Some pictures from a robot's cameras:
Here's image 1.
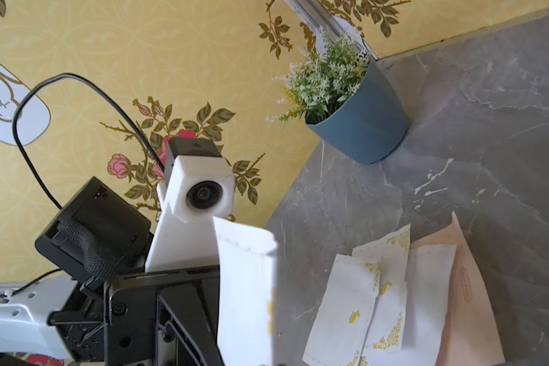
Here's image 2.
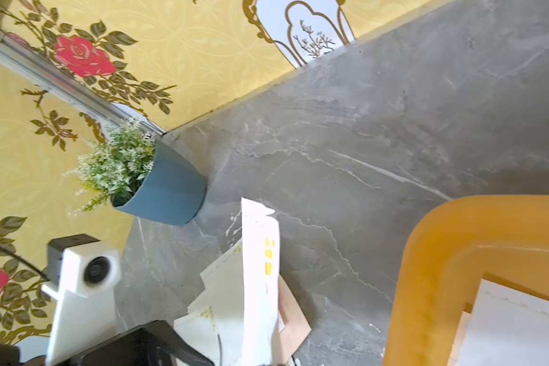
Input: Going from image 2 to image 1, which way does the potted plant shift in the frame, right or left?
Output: right
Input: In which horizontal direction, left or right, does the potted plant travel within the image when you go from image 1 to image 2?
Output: left
